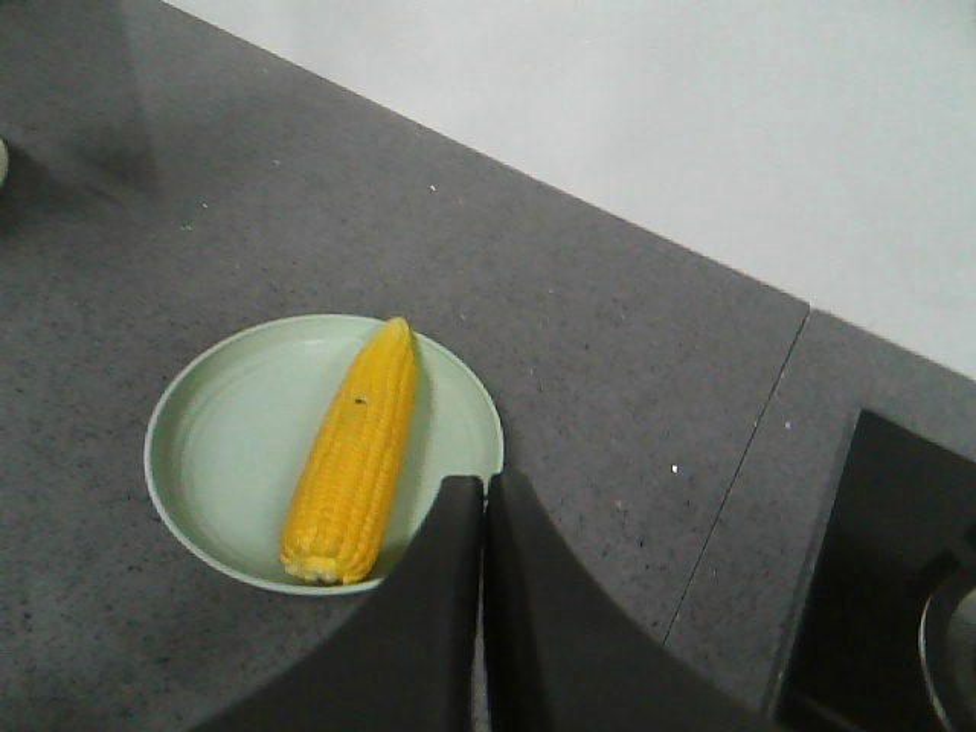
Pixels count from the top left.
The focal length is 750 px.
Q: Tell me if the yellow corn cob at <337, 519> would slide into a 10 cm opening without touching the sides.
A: yes
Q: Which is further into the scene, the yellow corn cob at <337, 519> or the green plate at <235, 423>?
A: the green plate
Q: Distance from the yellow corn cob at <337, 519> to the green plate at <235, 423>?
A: 11.6 cm
